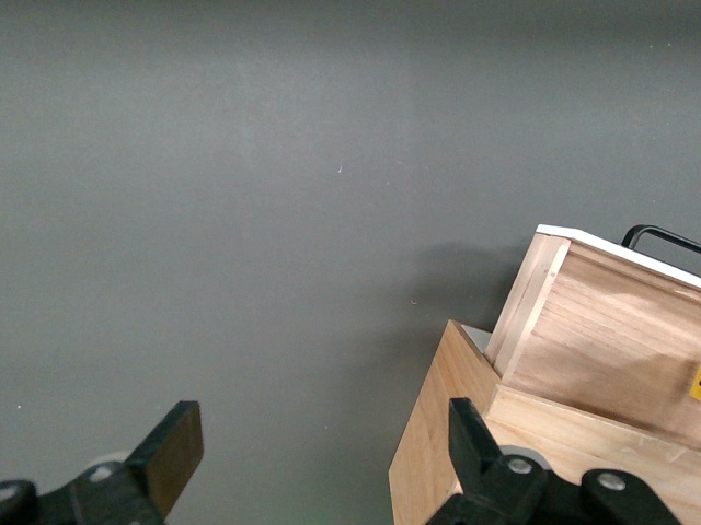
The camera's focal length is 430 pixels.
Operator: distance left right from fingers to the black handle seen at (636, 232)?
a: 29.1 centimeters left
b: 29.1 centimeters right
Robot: b
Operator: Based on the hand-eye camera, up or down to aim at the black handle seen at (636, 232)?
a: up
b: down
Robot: a
